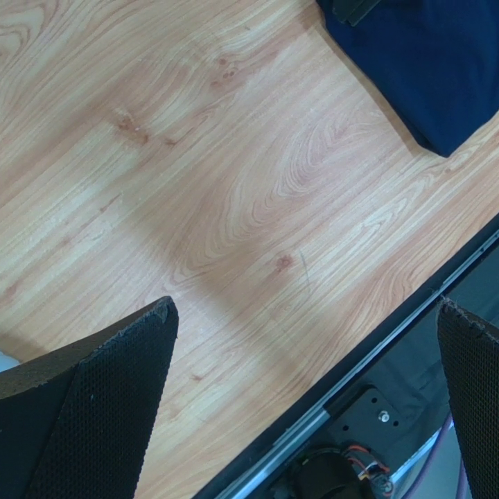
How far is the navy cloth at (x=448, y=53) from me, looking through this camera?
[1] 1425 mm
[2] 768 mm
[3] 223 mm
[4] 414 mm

[4] 414 mm

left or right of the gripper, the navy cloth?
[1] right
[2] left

[1] right

